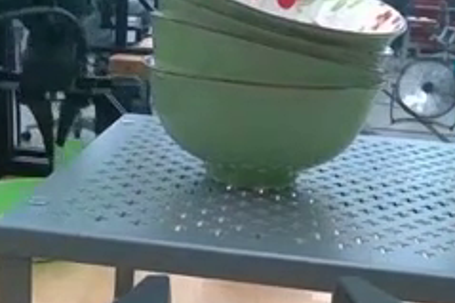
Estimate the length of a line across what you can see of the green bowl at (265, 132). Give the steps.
Real size ≈ 9.4 cm
Edges: (161, 125), (351, 141)
Size in pixels = √((351 - 161)² + (141 - 125)²) = 191 px
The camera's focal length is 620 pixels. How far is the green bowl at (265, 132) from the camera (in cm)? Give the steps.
Depth = focal length · real size / size in pixels = 620 · 9.4 / 191 = 30.5 cm
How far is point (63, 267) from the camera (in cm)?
58.5
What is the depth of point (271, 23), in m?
0.265
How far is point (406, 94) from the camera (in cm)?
338.5
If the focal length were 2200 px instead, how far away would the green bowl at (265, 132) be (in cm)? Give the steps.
Depth = focal length · real size / size in pixels = 2200 · 9.4 / 191 = 108.3 cm
